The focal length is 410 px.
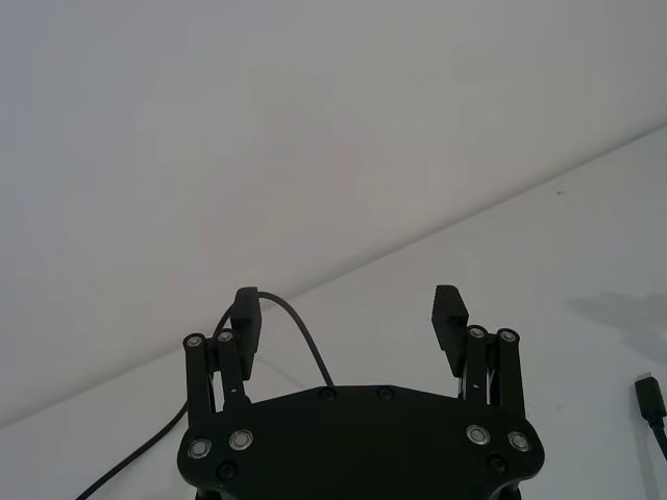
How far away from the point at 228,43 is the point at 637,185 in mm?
506

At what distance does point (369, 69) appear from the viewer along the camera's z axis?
39.0cm

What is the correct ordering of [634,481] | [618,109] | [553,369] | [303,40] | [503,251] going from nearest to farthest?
[634,481], [553,369], [303,40], [503,251], [618,109]

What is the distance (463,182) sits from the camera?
512mm

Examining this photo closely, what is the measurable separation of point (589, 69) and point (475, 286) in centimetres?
35.6

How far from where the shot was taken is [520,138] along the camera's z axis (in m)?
0.526

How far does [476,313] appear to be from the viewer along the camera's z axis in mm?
349

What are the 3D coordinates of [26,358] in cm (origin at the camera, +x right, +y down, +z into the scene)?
(-25.4, 8.9, 33.7)

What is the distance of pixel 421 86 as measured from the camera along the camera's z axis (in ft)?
1.398

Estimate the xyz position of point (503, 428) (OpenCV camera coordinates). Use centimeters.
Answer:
(4.3, 4.4, 10.1)

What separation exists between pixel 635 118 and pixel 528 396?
557mm

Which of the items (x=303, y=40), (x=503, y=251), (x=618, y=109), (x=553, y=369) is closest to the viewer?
(x=553, y=369)

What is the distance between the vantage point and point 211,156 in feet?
1.116

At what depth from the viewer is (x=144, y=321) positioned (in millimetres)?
370

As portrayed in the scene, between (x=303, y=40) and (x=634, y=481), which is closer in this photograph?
(x=634, y=481)

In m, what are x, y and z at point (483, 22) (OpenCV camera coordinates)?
(0.154, -0.235, 0.416)

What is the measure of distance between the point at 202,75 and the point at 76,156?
11.0 centimetres

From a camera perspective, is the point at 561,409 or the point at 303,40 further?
the point at 303,40

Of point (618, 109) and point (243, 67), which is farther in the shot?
point (618, 109)

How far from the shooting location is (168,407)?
1.087 feet

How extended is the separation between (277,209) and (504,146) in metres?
0.317

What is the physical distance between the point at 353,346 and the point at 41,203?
0.848 feet

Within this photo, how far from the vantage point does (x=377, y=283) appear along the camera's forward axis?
0.415 m
